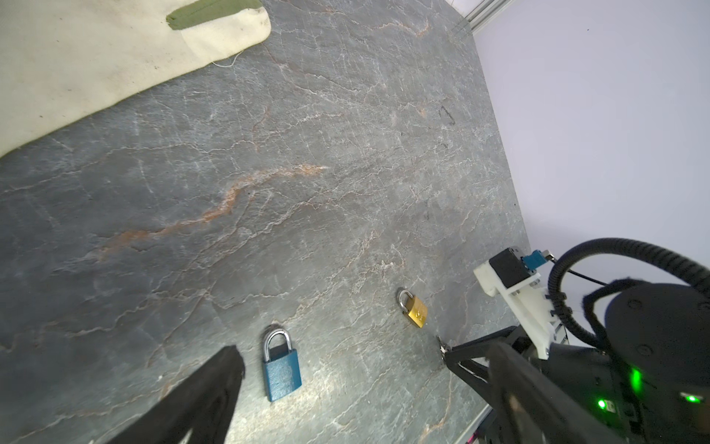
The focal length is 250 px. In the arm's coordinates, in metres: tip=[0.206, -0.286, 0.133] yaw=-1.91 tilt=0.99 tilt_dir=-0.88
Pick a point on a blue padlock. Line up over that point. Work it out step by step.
Blue padlock: pixel (281, 371)
Spot straight below the gripper: (254, 338)
Offset right in the image ≈ 0.019 m
Offset up in the image ≈ -0.020 m
Image right, in the arm's axes = (cos(yaw), sin(yaw)) = (cos(-1.91), sin(-1.91)) = (-0.333, -0.943)
Image up, in the arm's axes = (-sin(yaw), cos(yaw)) = (0.943, -0.333)
Move = offset right × image right + offset up × image up = 0.019 × (-0.333, -0.943) + (-0.020) × (0.943, -0.333) = (-0.025, -0.011) m
Goal = tip + move = (0.206, -0.286) + (-0.025, -0.011) = (0.181, -0.297) m
Distance to move = √((-0.025)² + (-0.011)²) = 0.027 m
Lined up before moving (within 0.02 m)? 0.027 ≥ 0.02, so no
